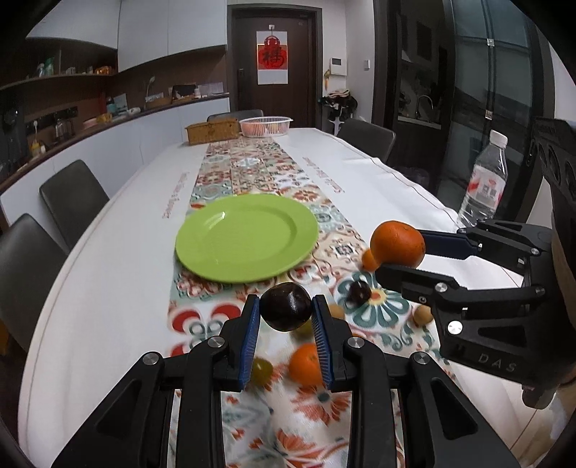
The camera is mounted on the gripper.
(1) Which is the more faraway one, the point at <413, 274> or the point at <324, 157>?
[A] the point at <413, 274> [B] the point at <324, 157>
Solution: [B] the point at <324, 157>
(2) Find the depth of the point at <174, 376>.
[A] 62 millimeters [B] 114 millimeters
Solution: [A] 62 millimeters
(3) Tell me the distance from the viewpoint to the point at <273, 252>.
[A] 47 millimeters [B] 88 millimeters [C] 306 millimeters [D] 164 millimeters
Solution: [C] 306 millimeters
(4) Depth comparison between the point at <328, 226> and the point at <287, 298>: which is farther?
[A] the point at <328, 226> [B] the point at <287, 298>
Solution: [A] the point at <328, 226>
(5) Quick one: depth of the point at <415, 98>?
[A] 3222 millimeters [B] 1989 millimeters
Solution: [B] 1989 millimeters
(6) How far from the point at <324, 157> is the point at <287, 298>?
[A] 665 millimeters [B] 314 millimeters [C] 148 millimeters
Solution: [A] 665 millimeters
